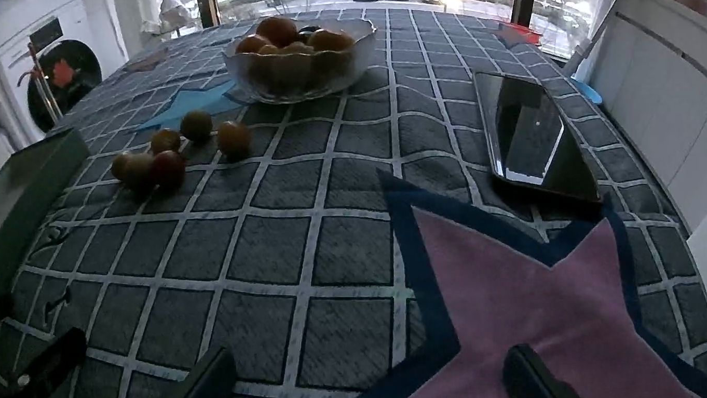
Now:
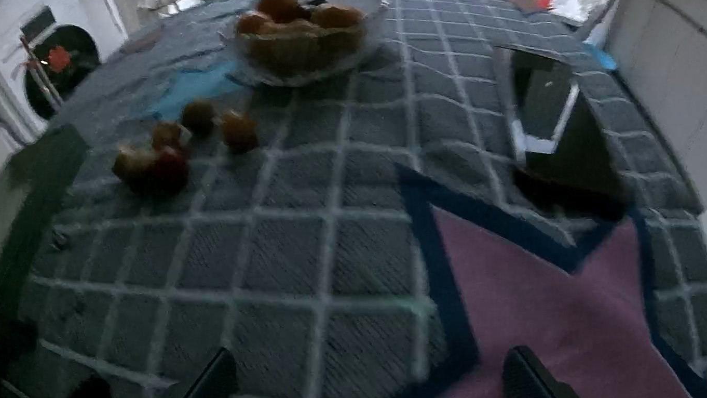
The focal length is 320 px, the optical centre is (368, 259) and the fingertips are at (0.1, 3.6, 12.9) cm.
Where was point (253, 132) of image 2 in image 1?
[247, 142]
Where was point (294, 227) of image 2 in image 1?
[281, 224]
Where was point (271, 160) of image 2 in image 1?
[262, 167]
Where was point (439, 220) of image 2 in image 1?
[419, 218]
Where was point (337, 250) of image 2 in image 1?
[321, 245]
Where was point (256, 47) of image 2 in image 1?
[255, 64]
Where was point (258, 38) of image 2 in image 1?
[258, 56]
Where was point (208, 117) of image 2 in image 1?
[206, 129]
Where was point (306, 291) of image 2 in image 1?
[289, 281]
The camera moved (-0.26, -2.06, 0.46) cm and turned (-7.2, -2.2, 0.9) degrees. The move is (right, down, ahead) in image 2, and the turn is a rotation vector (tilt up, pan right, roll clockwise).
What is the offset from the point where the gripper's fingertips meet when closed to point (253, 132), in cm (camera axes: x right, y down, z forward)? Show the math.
In image 1: (247, 142)
Lens distortion: noticeable, but triangulation still works here
Corrected for the turn = (247, 142) rotated by (7.2, 2.2, -0.9) degrees = (252, 98)
Parallax in y = 98 - 132 = -34 px
Pixels from centre = 98 - 259 = -161 px
Depth = (focal length · move down - pixels from centre · move ahead) / parallax = (320 · (-2.06) - (-161) · 0.46) / (-34) = (-659.2 - (-74.06)) / (-34) = -585.14 / (-34) = 17.2 cm
Right of the camera ≈ -6.8 cm
Down from the camera ≈ -7.6 cm
Offset = (right, down, depth) - fingertips = (-6.8, -7.6, 17.2) - (0.1, 3.6, 12.9) = (-6.9, -11.2, 4.3) cm
Between the fingers? no
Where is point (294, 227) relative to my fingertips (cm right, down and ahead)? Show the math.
In image 1: (281, 224)
Lens distortion: small
Corrected for the turn = (281, 224) rotated by (7.2, 2.2, -0.9) degrees = (291, 184)
Parallax in y = 184 - 227 = -43 px
Pixels from centre = 184 - 259 = -75 px
Depth = (focal length · move down - pixels from centre · move ahead) / parallax = (320 · (-2.06) - (-75) · 0.46) / (-43) = (-659.2 - (-34.5)) / (-43) = -624.7 / (-43) = 14.5 cm
Right of the camera = (x - centre x) · depth / focal length = (294 - 368) · 14.5 / 320 = -3.4 cm
Down from the camera = (y - centre y) · depth / focal length = (227 - 259) · 14.5 / 320 = -1.4 cm
Offset = (right, down, depth) - fingertips = (-3.4, -1.4, 14.5) - (0.1, 3.6, 12.9) = (-3.5, -5.0, 1.6) cm
Between the fingers? no
